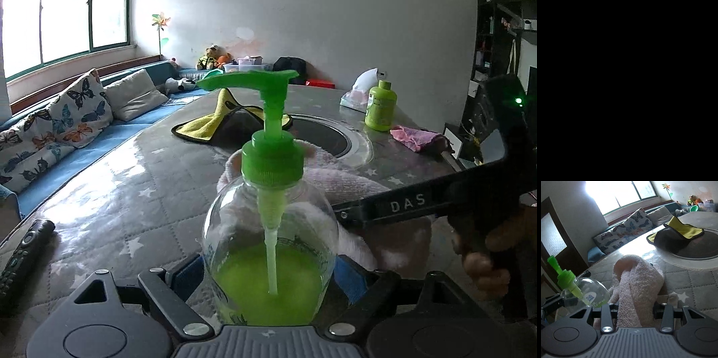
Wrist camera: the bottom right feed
So how far away from us is the point at (661, 244) in this picture?
A. 1.0 m
B. 0.3 m
C. 0.6 m
D. 0.2 m
Answer: B. 0.3 m
Work out how far the bottle at (587, 289) is from the point at (559, 248).
A. 2.2 m
B. 1.4 m
Answer: A. 2.2 m
Say the depth of the point at (616, 209).
A. 2.3 m
B. 4.5 m
C. 1.2 m
Answer: A. 2.3 m
Need to know if the bottle at (587, 289) is further from the camera than the point at (640, 195).
A. No
B. Yes
Answer: A. No
Using depth, how far is the point at (661, 244) from the point at (616, 209)?
A. 9.9 m
B. 1.2 m
C. 5.0 m
D. 2.5 m
Answer: D. 2.5 m
For the point at (688, 264) and the point at (559, 248), whose distance to the camera is larger?
A. the point at (688, 264)
B. the point at (559, 248)
Answer: B. the point at (559, 248)
The point at (683, 214) closer than 0.79 m to the lens?
A. No
B. Yes
Answer: A. No
